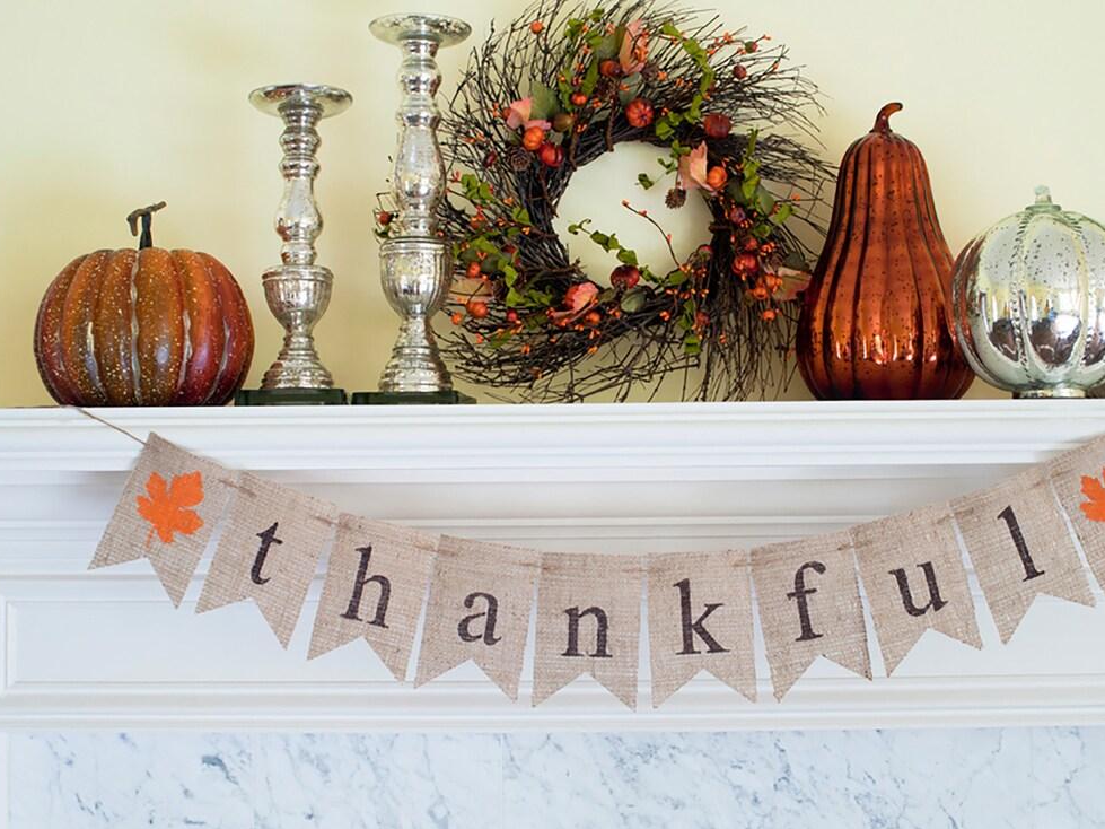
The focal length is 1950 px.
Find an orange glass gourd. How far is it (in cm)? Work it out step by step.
Location: (882, 284)
Edges: (882, 396), (885, 106)
Span in the image = √((885 − 882)² + (396 − 106)²) = 290 px
Actual span ≈ 34.8 cm
Depth = focal length × actual span / span in the image = 1950 × 34.8 / 290 = 234.0 cm
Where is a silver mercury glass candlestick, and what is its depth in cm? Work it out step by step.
Location: (418, 215)
Edges: (413, 401), (421, 15)
Span in the image = √((421 − 413)² + (401 − 15)²) = 386 px
Actual span ≈ 46.0 cm
Depth = focal length × actual span / span in the image = 1950 × 46.0 / 386 = 232.4 cm
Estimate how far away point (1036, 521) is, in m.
2.113
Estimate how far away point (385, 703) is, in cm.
235.8
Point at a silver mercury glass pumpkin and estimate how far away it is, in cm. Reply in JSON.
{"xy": [1048, 303], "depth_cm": 217.5}
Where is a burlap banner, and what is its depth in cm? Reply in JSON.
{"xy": [615, 586], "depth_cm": 213.3}
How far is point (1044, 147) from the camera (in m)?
2.523
